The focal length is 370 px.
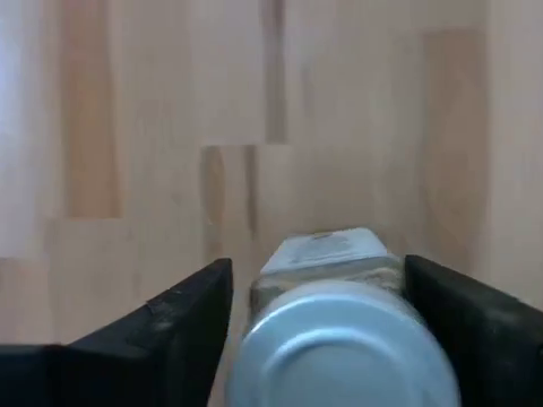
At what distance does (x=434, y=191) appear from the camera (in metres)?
0.17

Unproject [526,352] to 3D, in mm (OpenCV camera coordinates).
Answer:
(41, 24, 57)

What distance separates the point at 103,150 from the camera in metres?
0.19

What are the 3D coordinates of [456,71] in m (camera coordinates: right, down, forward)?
(0.083, -0.059, 0.161)

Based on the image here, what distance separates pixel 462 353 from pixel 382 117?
117 millimetres

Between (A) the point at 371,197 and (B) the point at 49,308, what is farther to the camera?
(B) the point at 49,308

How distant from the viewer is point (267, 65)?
17.4 centimetres

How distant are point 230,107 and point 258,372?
0.440 feet

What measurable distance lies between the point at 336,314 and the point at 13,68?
216 mm

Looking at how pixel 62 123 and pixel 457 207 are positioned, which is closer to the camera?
pixel 457 207

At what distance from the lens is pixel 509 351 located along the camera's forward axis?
0.198ft

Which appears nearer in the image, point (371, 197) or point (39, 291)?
point (371, 197)

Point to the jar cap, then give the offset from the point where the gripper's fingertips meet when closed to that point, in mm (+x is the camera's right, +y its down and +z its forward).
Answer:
(339, 345), offset (0, 7, -41)

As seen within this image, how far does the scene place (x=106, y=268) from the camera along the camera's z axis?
0.631 ft

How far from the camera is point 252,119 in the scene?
176 millimetres

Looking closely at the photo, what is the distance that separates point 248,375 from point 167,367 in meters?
0.02

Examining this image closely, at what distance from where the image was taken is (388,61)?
165 millimetres

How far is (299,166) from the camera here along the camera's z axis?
0.571 ft
